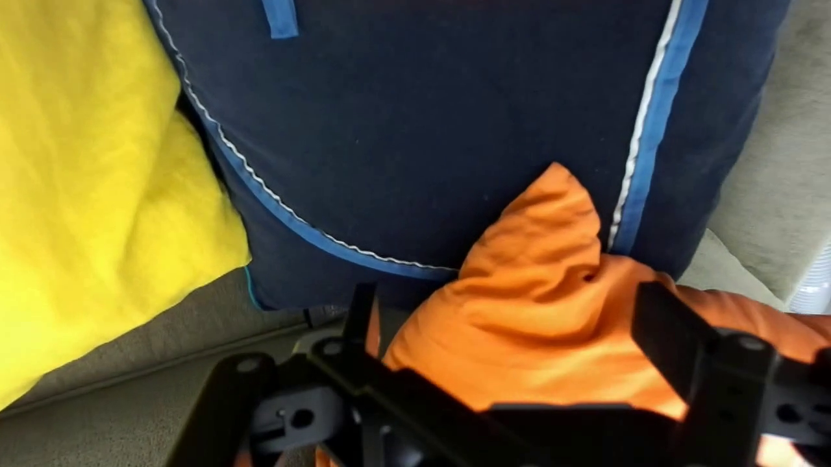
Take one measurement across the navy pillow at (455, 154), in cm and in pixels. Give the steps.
True size: about 33.9 cm
Endpoints: (213, 154), (737, 154)
Size in pixels = 737 - 213 = 524 px
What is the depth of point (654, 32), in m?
0.23
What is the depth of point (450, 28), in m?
0.23
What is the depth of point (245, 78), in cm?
26.6
